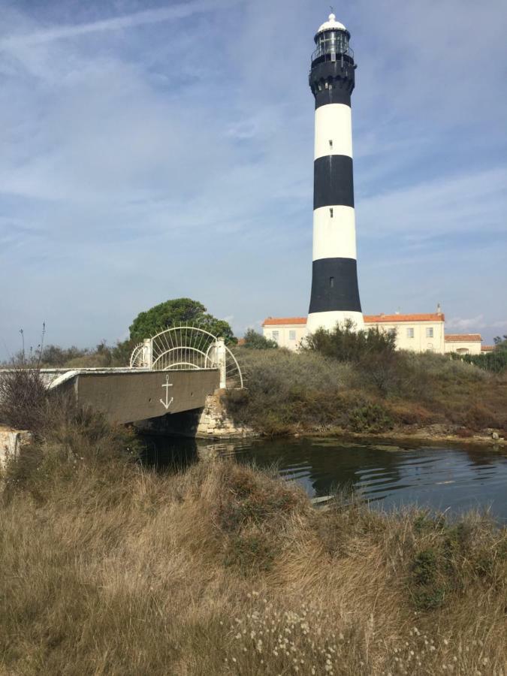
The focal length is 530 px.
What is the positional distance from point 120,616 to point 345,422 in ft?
62.3

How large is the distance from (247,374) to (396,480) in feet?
36.4

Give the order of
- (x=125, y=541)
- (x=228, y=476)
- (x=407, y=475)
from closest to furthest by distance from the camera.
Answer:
(x=125, y=541), (x=228, y=476), (x=407, y=475)

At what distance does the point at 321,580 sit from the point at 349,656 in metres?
2.08

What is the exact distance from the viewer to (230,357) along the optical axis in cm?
2550

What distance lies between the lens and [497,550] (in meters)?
5.56

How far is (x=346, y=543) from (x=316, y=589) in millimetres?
1252

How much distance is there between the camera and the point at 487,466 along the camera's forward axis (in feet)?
51.1

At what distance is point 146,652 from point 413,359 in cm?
3153

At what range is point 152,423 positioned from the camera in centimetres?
2498

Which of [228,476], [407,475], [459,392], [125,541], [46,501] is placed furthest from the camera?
[459,392]

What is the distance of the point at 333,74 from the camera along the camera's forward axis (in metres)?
31.1

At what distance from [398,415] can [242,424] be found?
6.55 m

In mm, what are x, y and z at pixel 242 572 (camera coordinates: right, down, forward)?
(-119, 2485, 5586)

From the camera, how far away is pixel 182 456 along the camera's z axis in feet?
61.0

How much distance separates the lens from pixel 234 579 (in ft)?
17.0

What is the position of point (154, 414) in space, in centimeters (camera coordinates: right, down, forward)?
(-329, 253, 1750)

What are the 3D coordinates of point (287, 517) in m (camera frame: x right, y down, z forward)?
(0.45, 2.40, 7.04)

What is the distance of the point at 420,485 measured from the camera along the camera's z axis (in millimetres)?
13148

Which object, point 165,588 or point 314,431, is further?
point 314,431

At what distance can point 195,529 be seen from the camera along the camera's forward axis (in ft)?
20.9

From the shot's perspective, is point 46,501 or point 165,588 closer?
point 165,588

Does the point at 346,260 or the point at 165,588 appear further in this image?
the point at 346,260
